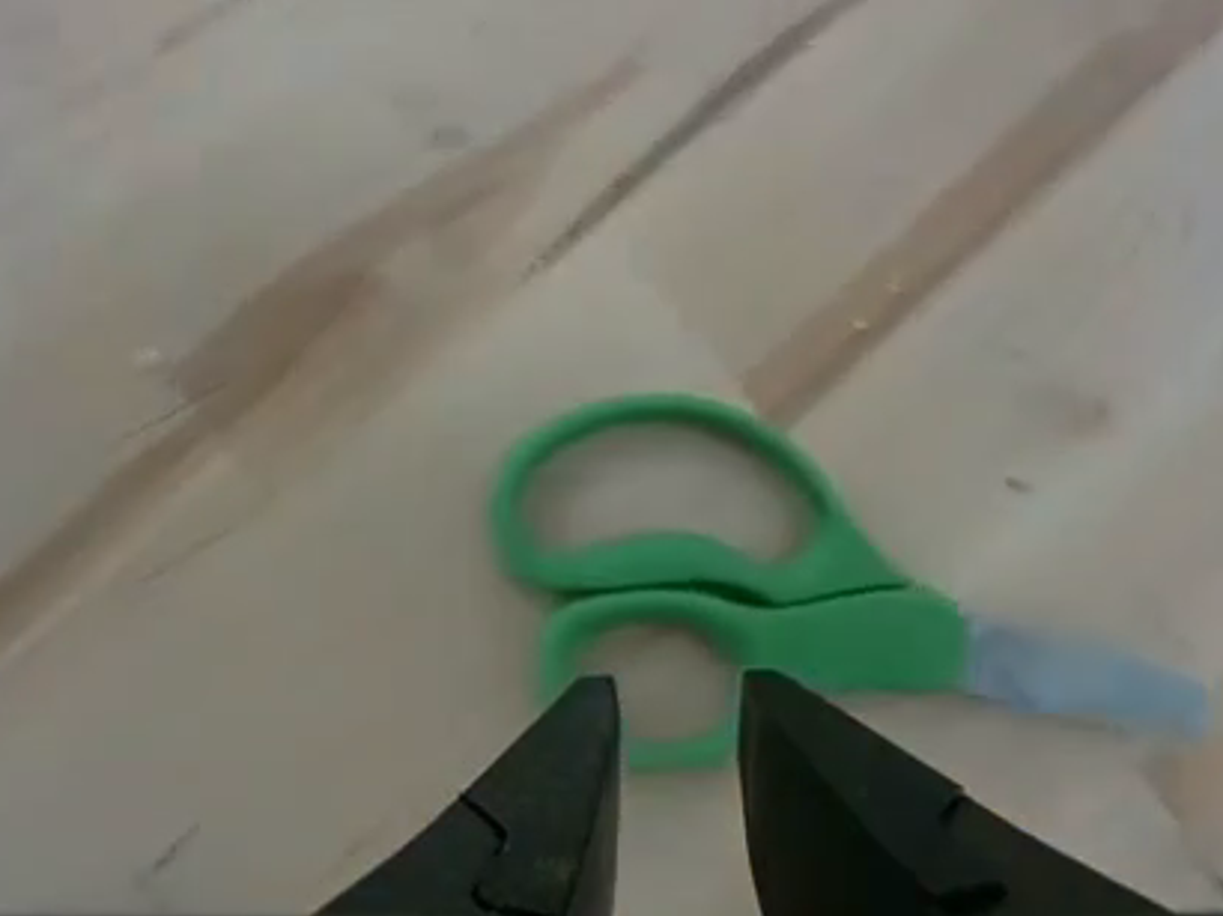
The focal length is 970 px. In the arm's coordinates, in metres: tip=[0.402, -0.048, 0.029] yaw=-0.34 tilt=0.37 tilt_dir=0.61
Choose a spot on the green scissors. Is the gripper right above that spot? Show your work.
Green scissors: at (824, 613)
Where the gripper would land: (602, 658)
Error right in the image ≈ 0.035 m
Error up in the image ≈ 0.006 m
Image right, in the arm's axes = (cos(yaw), sin(yaw)) = (cos(-0.34), sin(-0.34)) = (0.943, -0.333)
Image up, in the arm's axes = (-sin(yaw), cos(yaw)) = (0.333, 0.943)
Move = error right · image right + error up · image up = 0.035 · (0.943, -0.333) + 0.006 · (0.333, 0.943) = (0.035, -0.006) m
Target = tip + move = (0.402, -0.048) + (0.035, -0.006) = (0.437, -0.054) m
Length of the move = √(0.035² + (-0.006)²) = 0.036 m
Lined up (within 0.02 m)? 0.036 ≥ 0.02, so no
